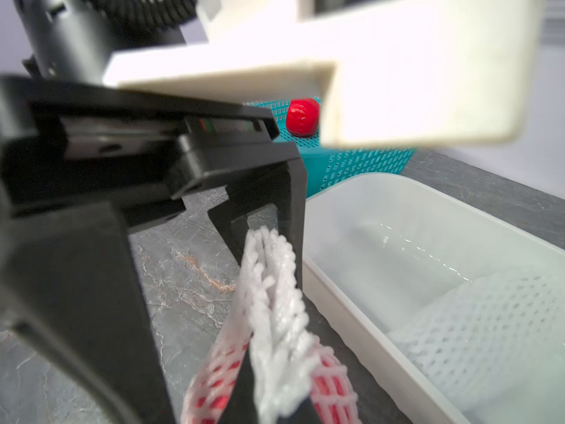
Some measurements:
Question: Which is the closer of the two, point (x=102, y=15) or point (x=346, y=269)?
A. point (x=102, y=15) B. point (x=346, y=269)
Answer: A

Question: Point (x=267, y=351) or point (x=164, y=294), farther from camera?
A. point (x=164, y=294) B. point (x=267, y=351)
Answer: A

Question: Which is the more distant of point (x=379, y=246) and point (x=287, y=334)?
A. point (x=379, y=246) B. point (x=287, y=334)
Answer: A

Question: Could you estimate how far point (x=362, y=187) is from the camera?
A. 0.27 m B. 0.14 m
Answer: A

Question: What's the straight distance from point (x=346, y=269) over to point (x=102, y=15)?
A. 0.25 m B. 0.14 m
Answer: A

